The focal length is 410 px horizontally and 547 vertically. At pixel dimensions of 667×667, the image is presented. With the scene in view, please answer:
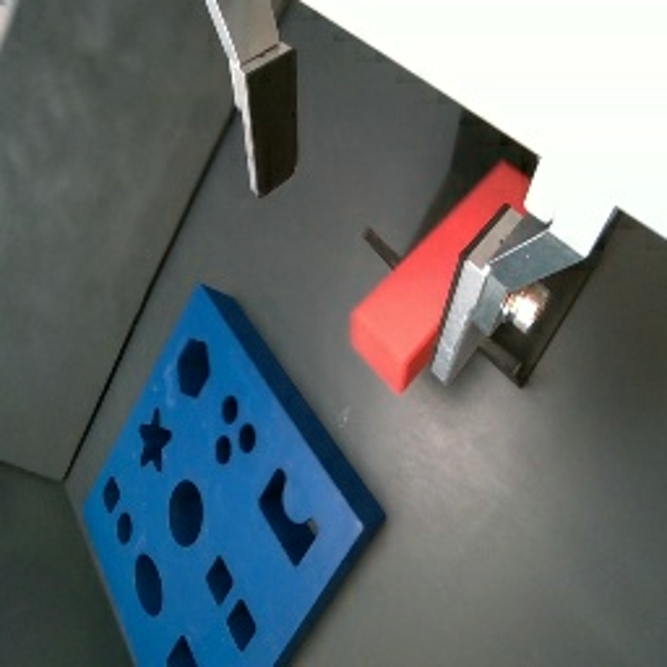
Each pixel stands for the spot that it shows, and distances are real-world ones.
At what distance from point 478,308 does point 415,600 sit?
0.840 ft

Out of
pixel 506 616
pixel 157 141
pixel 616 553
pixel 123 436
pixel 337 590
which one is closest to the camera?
pixel 616 553

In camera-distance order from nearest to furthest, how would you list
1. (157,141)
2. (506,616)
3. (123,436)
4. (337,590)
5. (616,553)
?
(616,553), (506,616), (337,590), (123,436), (157,141)

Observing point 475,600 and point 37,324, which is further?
point 37,324

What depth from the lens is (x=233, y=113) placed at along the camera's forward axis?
18.33 inches

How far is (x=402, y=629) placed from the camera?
31.1 centimetres

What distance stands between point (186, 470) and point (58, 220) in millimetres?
266

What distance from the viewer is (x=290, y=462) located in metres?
0.317

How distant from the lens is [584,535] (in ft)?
0.868

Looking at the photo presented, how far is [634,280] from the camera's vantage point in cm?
26.9

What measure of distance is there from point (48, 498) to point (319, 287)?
16.02 inches

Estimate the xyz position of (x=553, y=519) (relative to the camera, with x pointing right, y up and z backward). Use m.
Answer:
(0.155, -0.093, -0.274)

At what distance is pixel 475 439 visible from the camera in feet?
0.997

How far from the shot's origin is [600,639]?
25.4cm

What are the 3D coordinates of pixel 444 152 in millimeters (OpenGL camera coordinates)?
(100, 116, -342)

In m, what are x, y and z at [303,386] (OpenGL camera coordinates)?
(-0.020, -0.035, -0.378)

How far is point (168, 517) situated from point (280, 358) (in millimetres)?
149

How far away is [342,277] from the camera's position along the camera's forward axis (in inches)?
14.71

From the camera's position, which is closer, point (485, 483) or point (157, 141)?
point (485, 483)

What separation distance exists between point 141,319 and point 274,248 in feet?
0.651

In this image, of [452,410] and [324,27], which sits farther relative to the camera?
[324,27]

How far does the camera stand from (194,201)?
0.478 metres

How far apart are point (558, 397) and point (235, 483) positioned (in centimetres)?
25.1
